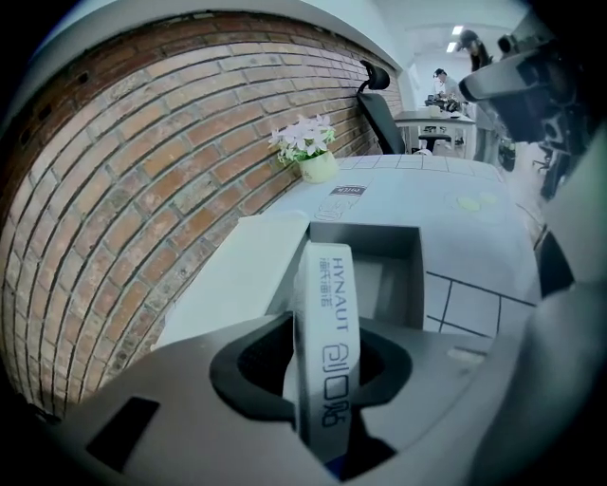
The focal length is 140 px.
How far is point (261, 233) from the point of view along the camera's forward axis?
0.188 meters

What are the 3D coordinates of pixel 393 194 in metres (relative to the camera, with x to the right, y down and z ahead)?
(0.182, -0.101, 0.263)

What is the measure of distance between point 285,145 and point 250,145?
105 millimetres

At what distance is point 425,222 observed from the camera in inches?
7.38

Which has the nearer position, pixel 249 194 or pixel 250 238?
pixel 250 238

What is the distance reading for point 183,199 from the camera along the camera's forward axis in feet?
0.902

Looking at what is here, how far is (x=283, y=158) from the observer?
37.0 centimetres

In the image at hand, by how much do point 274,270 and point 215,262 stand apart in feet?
0.354

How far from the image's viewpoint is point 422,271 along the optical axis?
0.099 m

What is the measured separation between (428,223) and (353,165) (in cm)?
34.0

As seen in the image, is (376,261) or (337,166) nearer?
(376,261)

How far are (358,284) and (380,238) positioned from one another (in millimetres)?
61

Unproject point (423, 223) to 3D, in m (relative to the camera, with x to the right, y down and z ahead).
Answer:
(0.186, -0.030, 0.188)

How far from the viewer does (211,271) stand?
0.177 m

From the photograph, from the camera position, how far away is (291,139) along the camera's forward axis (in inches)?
12.42

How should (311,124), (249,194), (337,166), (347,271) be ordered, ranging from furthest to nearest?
(337,166), (249,194), (311,124), (347,271)

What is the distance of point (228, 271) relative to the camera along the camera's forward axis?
0.164 m

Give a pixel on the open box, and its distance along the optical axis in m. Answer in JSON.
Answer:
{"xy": [410, 275], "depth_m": 0.142}
